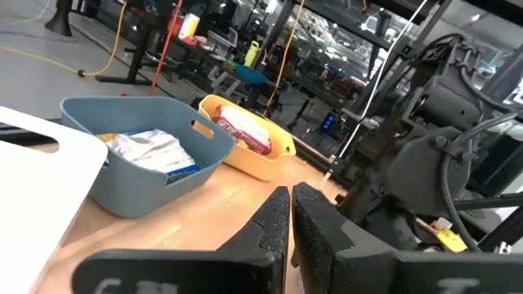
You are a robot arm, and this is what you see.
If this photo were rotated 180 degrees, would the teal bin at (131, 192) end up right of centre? Yes
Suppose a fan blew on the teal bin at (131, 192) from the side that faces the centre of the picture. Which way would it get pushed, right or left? Left
